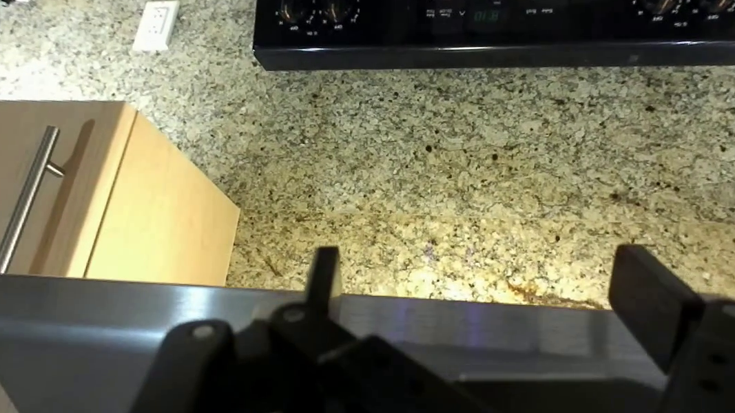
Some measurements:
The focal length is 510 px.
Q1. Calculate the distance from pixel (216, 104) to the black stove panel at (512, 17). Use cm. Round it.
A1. 51 centimetres.

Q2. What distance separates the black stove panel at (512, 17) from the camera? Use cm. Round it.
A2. 78 centimetres.

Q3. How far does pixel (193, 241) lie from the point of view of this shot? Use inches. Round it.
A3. 27 inches.

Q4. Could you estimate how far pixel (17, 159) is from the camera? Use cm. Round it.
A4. 53 centimetres.

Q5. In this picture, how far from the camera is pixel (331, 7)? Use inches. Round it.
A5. 32 inches.

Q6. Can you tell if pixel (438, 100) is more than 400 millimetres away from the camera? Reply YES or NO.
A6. YES.

